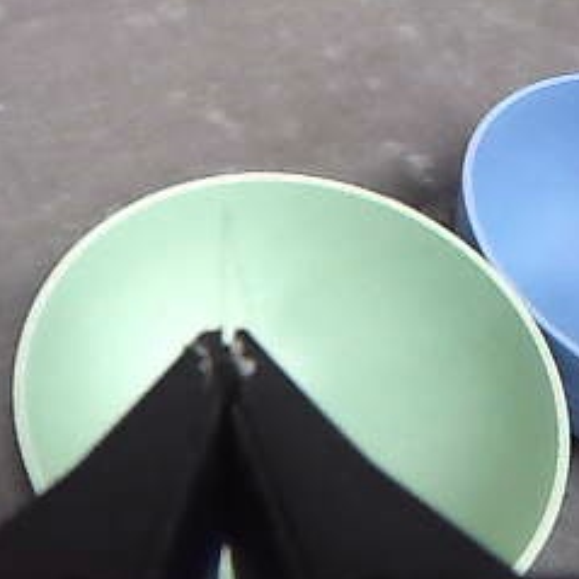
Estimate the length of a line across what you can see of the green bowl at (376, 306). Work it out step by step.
Physical span ≈ 14.9 cm
Opposite edges: (32, 309), (562, 397)
Span in pixels = √((562 − 32)² + (397 − 309)²) = 537 px
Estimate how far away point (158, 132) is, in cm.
46.9
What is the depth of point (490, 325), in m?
0.33
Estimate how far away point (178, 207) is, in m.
0.34
